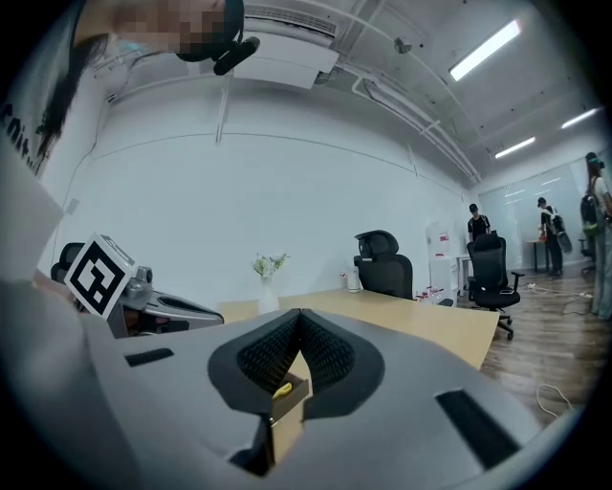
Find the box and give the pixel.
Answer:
(288, 412)

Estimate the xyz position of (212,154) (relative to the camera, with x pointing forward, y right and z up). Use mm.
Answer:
(960, -750, 708)

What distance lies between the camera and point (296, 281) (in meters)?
1.02

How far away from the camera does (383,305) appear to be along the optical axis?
633 millimetres

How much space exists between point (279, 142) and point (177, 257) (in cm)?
125.4

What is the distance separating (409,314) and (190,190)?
4.933 feet

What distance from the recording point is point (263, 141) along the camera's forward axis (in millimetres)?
1106

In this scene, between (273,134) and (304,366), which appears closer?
(304,366)

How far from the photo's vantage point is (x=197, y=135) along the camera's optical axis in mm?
935

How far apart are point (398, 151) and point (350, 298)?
7.213ft

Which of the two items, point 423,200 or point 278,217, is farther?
point 423,200

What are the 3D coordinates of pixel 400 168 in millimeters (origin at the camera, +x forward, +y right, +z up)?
(1643, 1312, 987)

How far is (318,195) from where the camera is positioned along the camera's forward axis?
1.18 m

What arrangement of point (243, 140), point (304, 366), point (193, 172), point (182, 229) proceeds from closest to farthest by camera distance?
1. point (304, 366)
2. point (182, 229)
3. point (193, 172)
4. point (243, 140)

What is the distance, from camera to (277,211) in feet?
3.45

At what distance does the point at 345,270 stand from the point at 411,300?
0.50 metres

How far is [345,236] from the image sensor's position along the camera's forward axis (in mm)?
1197

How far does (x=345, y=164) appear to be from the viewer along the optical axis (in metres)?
1.33
